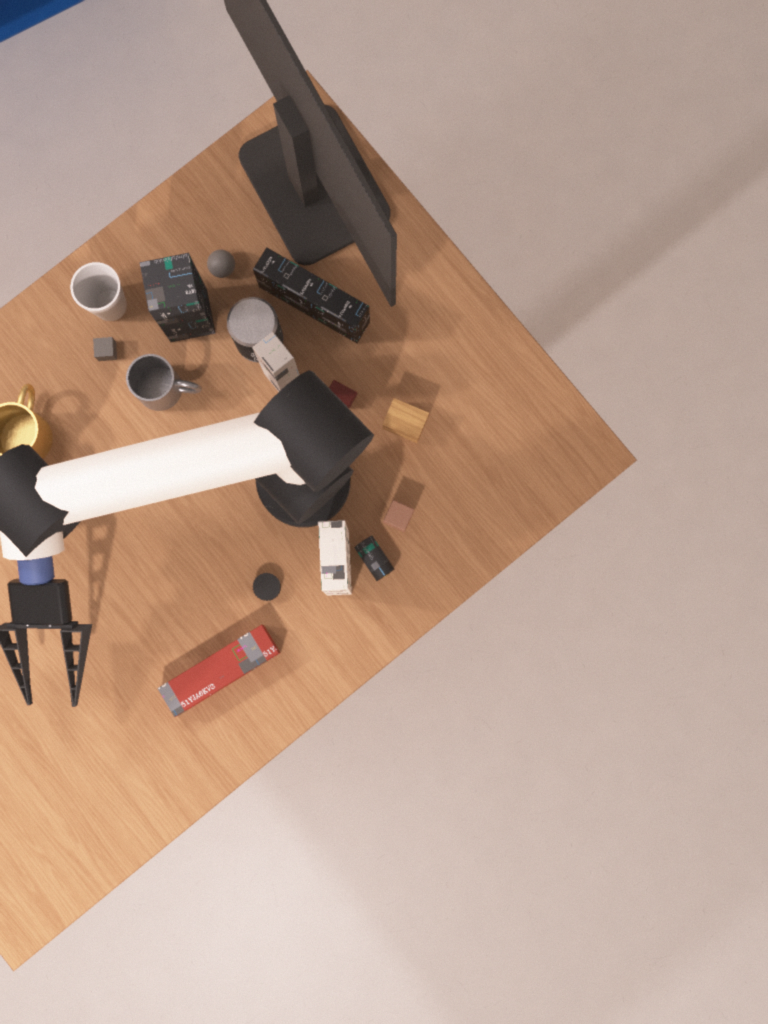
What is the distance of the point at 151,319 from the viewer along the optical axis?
6.495ft

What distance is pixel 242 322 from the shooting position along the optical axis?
6.122 ft

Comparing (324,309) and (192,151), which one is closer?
(324,309)

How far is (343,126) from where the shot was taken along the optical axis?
2001 mm

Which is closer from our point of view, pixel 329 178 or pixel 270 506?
pixel 329 178

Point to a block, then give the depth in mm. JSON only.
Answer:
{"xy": [405, 420], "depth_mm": 1924}

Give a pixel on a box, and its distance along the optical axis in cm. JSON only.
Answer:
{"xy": [335, 558], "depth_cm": 177.0}

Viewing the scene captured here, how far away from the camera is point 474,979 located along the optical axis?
264.0cm

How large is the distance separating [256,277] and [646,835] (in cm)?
146.0

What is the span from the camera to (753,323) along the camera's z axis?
2785 mm

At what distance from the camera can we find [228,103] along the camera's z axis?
9.326 ft

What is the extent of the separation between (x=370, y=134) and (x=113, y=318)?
1.09 metres

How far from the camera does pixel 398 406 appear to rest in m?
1.93

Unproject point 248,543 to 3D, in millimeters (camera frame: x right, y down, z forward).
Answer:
(-204, 47, 1942)

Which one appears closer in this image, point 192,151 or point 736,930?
point 736,930

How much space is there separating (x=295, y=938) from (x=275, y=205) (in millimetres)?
1503

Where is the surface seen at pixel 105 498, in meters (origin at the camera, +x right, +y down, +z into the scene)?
(-0.366, -0.018, 1.694)

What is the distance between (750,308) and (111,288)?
1462mm

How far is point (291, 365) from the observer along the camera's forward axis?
1.82 meters
